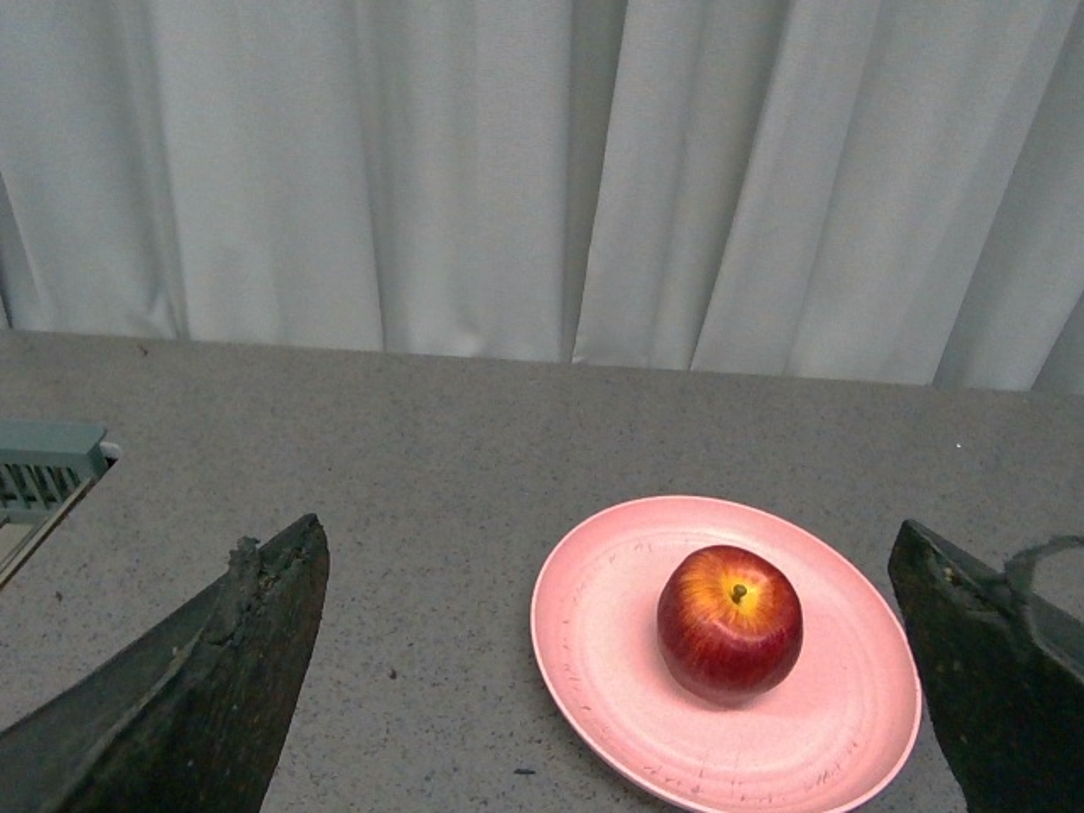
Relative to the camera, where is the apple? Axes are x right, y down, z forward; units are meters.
[0.097, 0.104, 0.349]

